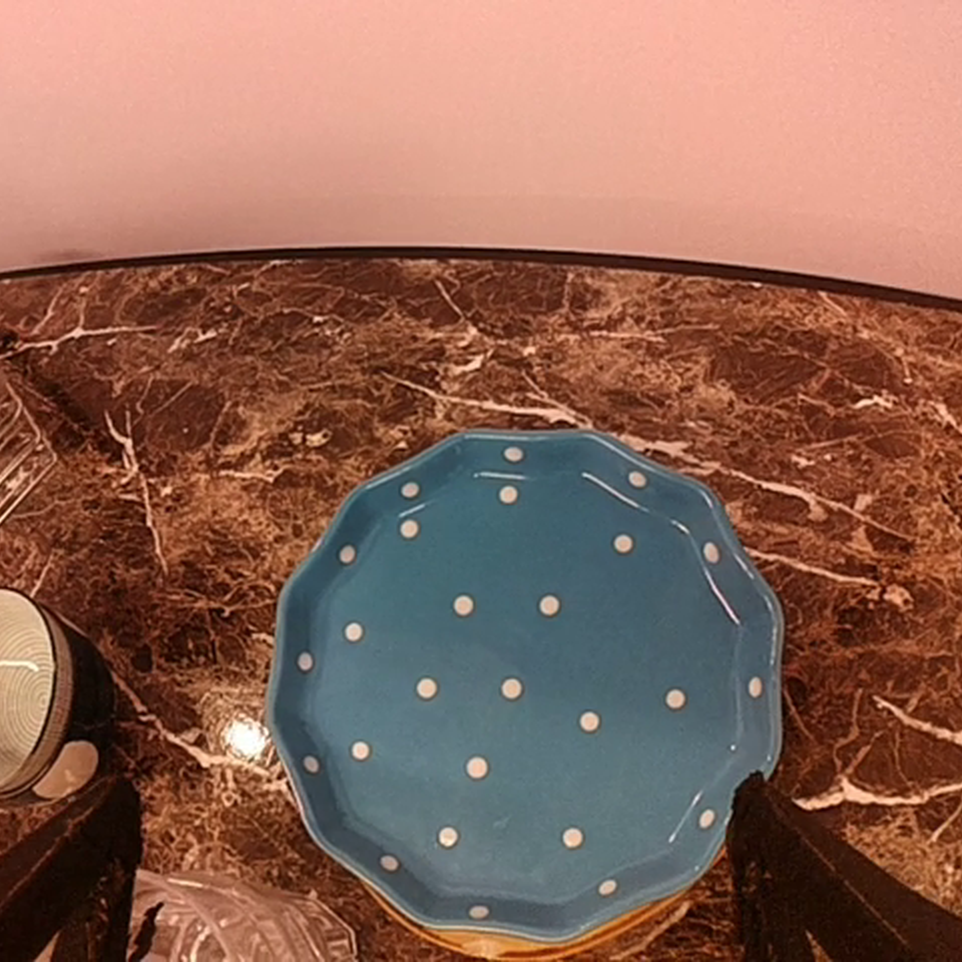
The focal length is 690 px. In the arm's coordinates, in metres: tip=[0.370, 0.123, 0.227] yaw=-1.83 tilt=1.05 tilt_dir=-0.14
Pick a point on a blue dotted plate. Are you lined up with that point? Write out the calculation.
Blue dotted plate: pixel (530, 632)
Going straight down, the gripper lands at: (530, 863)
Error right in the image ≈ 0.006 m
Error up in the image ≈ 0.086 m
Image right, in the arm's axes = (cos(yaw), sin(yaw)) = (cos(-1.83), sin(-1.83)) = (-0.256, -0.967)
Image up, in the arm's axes = (-sin(yaw), cos(yaw)) = (0.967, -0.256)
Move = error right × image right + error up × image up = 0.006 × (-0.256, -0.967) + 0.086 × (0.967, -0.256) = (0.082, -0.028) m
Target = tip + move = (0.370, 0.123) + (0.082, -0.028) = (0.452, 0.095) m
Length of the move = √(0.082² + (-0.028)²) = 0.087 m
Lined up (within 0.02 m)? 0.087 ≥ 0.02, so no
